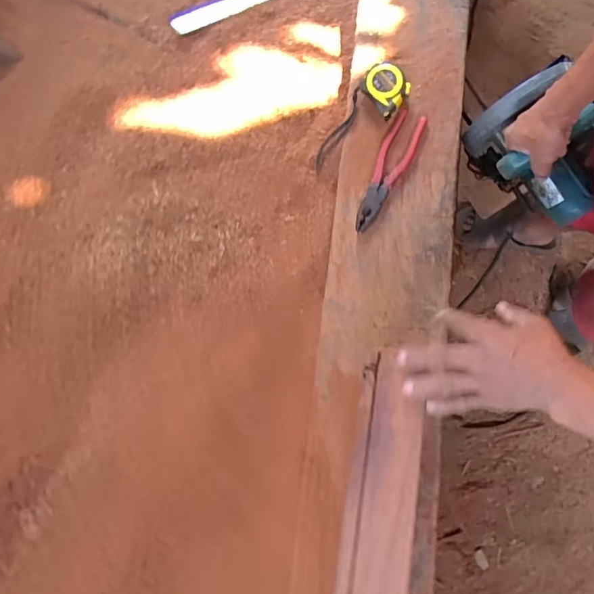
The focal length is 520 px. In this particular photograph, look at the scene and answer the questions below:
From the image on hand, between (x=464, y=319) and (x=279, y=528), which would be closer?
(x=464, y=319)

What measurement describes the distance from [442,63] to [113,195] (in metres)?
0.520

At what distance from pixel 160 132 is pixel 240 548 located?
590 mm

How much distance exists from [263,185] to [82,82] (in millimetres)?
300

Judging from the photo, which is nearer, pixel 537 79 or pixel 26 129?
pixel 537 79

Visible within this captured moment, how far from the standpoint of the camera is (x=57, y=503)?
0.806 metres

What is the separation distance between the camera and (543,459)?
47.84 inches

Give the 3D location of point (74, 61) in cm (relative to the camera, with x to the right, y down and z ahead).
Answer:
(-32.0, -35.8, 80.2)

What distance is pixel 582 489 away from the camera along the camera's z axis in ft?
3.917

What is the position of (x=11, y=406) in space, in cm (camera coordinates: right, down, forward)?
(-33.8, 11.9, 79.3)

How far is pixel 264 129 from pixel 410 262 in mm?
308

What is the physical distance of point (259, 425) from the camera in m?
0.830

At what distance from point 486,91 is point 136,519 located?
1.175m

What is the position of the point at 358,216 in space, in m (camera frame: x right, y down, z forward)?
(0.092, -0.118, 0.720)

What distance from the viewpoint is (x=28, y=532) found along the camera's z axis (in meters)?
0.808

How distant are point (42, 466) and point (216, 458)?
8.17 inches

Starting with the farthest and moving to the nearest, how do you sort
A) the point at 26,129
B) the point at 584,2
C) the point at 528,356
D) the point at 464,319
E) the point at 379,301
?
the point at 584,2, the point at 26,129, the point at 379,301, the point at 464,319, the point at 528,356

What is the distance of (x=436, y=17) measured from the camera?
702 millimetres

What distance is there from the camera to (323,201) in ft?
2.576

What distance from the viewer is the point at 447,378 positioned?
1.830 feet

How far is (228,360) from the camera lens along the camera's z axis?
811 mm

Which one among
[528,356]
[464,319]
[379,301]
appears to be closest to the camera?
[528,356]
